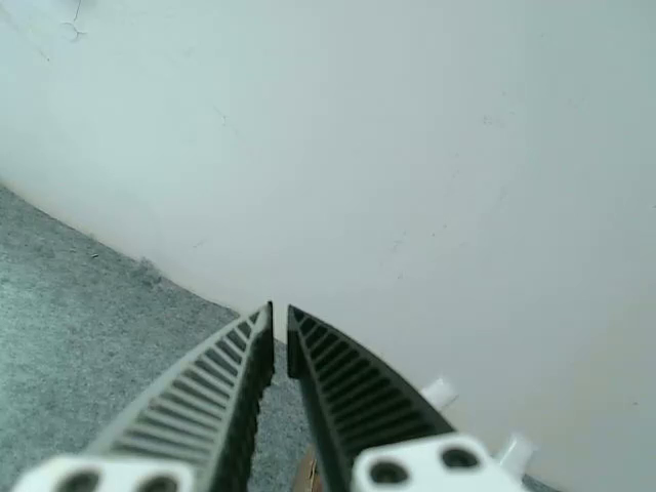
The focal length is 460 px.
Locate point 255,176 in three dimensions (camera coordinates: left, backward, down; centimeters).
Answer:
(7.1, -46.3, -7.5)

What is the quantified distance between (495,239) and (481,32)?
0.573ft

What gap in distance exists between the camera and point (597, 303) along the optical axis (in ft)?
1.377

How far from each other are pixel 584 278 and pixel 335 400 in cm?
39.2

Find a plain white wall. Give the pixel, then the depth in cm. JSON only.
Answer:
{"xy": [410, 154], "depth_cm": 41.7}

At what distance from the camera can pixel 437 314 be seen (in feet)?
1.528

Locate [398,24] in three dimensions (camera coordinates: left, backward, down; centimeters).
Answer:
(-5.9, -38.5, -18.9)

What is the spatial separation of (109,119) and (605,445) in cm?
61.4

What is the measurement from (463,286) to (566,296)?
9.0 centimetres

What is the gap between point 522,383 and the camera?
47.1cm

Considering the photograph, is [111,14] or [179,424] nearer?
[179,424]

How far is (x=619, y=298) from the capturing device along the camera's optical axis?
1.353 feet

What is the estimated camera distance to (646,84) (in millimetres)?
351

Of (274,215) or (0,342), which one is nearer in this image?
(0,342)

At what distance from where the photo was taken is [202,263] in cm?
51.4

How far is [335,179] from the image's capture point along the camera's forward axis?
443 millimetres

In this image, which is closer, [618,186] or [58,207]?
[618,186]

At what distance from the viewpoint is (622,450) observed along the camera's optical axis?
1.520 ft
